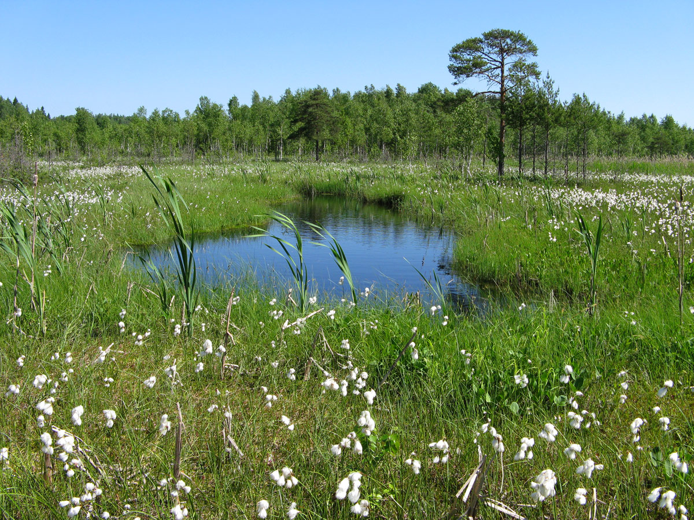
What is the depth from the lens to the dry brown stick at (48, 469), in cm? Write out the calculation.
Edges: (48, 454), (47, 484)
Real size across the view ≈ 13.2 cm
Size in pixels = sqrt((48 - 47)^2 + (484 - 454)^2) = 30 px
Focal length ≈ 470 px
Distance from the camera = focal length * real size / size in pixels = 470 * 13.2 / 30 = 206.8 cm
